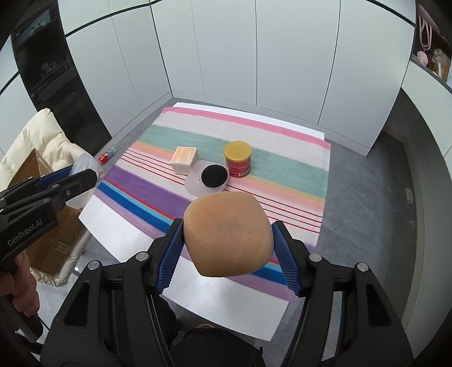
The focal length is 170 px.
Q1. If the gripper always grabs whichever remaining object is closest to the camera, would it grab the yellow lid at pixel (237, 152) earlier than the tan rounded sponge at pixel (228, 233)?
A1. No.

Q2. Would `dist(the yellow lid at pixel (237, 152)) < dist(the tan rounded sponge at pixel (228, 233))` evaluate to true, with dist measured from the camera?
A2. No.

